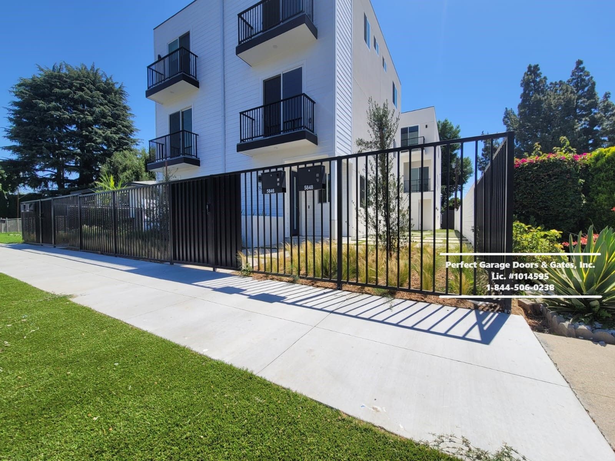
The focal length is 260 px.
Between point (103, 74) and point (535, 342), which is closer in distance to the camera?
point (535, 342)

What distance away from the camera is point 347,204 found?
4.09 m

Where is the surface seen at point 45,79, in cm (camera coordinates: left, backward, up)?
(2526, -2478, 1453)

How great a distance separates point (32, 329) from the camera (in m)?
2.84

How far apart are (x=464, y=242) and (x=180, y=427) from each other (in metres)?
9.69

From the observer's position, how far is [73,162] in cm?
2564

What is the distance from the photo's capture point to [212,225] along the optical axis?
576 centimetres

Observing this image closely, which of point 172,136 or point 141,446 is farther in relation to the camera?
point 172,136

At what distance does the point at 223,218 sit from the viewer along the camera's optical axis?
18.4 ft

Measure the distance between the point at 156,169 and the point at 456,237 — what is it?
14198 mm

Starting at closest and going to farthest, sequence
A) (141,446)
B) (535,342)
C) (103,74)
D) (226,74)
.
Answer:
(141,446) → (535,342) → (226,74) → (103,74)

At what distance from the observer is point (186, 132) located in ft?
39.4

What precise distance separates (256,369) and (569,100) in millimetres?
41096

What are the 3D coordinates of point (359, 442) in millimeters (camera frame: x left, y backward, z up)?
(-285, -1396, -1150)

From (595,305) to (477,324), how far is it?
1.19m

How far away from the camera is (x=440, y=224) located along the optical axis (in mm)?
17328

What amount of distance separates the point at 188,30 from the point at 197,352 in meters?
15.1

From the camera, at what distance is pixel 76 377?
6.44 ft

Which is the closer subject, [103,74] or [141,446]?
[141,446]

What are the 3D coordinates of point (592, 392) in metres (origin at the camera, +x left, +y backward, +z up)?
(-1.95, -1.77, -1.11)

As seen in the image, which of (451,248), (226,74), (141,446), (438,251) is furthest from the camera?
(226,74)

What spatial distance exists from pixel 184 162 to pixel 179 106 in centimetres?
345

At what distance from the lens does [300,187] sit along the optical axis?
14.4 ft
